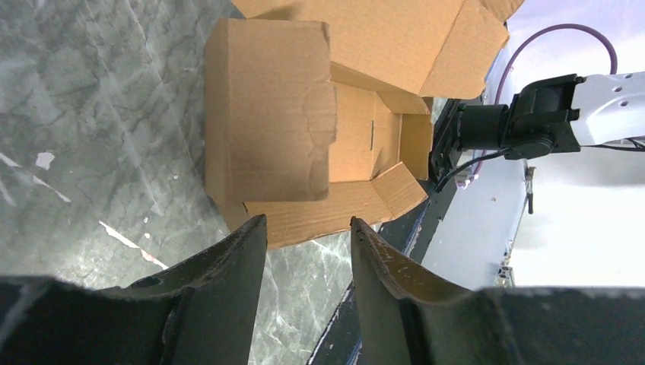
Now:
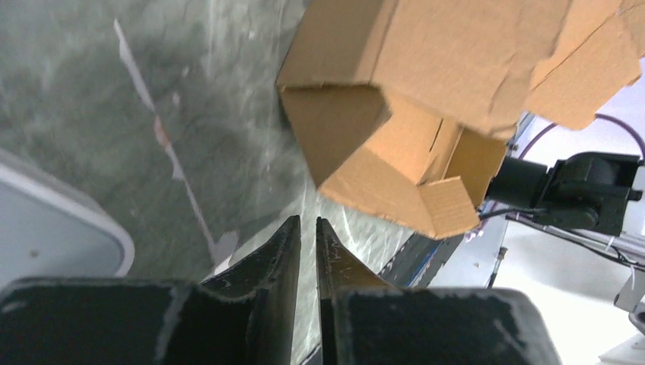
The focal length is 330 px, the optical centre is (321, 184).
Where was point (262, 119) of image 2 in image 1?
[206, 214]
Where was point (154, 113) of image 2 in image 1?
[138, 249]
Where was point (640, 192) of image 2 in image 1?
[578, 110]
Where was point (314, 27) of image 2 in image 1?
[209, 155]
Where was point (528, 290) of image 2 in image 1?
[573, 196]
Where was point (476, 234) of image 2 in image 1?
[471, 179]
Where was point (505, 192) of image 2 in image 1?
[474, 140]
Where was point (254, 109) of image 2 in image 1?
[198, 212]
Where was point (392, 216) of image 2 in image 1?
[329, 230]
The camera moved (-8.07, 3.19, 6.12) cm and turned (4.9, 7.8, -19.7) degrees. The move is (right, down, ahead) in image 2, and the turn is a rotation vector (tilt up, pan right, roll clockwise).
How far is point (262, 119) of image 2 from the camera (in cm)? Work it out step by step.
Match in image 1: (206, 214)
Lens distortion: small
With the camera's turn undone = (206, 214) rotated by (-4.9, -7.8, 19.7) degrees = (144, 193)
Shift in x = 144 − 262 = -118 px
Pixels from centre = 144 − 321 = -177 px
Depth = (focal length × move right − pixels from centre × move ahead) / shift = (330 × (-8.07) − (-177) × 6.12) / (-118) = (-2663.1 − (-1083.24)) / (-118) = -1579.86 / (-118) = 13.4 cm
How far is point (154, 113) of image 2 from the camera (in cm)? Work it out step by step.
Match in image 1: (138, 249)
Lens distortion: small
With the camera's turn undone = (138, 249) rotated by (-4.9, -7.8, 19.7) degrees = (54, 204)
Shift in x = 54 − 154 = -100 px
Pixels from centre = 54 − 321 = -267 px
Depth = (focal length × move right − pixels from centre × move ahead) / shift = (330 × (-8.07) − (-267) × 6.12) / (-100) = (-2663.1 − (-1634.04)) / (-100) = -1029.06 / (-100) = 10.3 cm
